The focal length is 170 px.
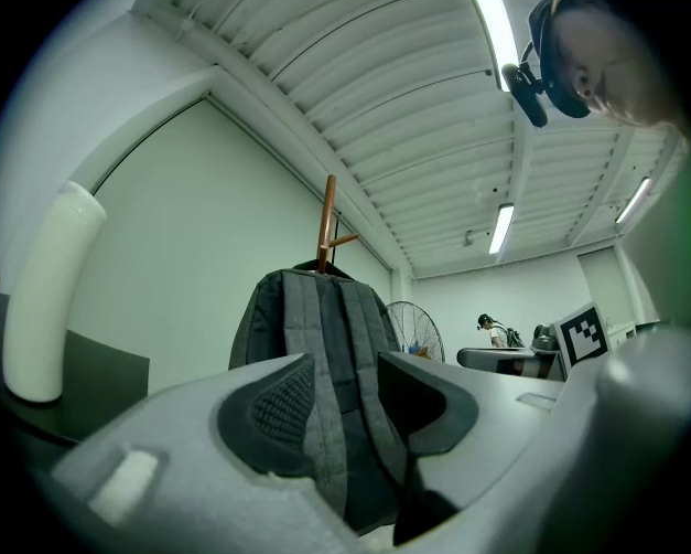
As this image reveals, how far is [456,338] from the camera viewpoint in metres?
3.00

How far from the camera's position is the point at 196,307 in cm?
63.6

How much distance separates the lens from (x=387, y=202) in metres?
2.08

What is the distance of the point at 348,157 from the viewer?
60.52 inches

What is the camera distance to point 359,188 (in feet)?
6.08

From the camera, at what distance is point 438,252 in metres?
3.03

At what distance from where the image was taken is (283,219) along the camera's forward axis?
1.21 meters

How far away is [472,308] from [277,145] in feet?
13.66

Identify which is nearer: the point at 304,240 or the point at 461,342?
the point at 304,240

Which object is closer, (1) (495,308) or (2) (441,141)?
(2) (441,141)

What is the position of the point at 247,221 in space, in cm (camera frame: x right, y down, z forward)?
(-62.9, -35.7, 94.5)

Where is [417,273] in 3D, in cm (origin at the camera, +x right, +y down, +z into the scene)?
(168.9, -8.9, 374.6)

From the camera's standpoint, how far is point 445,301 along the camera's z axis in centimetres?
338.3

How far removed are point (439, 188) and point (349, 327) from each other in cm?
222.9

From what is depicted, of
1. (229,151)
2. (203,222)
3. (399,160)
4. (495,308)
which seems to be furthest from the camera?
(495,308)

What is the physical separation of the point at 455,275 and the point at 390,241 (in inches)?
79.35

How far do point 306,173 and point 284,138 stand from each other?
38.6 cm

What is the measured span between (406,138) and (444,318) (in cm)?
340.2

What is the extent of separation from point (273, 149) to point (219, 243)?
98.6 centimetres

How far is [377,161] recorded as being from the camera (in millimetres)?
1555

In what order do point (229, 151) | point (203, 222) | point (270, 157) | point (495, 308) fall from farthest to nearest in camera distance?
point (495, 308), point (270, 157), point (229, 151), point (203, 222)

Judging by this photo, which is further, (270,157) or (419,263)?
(419,263)

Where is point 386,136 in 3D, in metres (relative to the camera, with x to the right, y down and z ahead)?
(0.395, -1.353, 1.291)
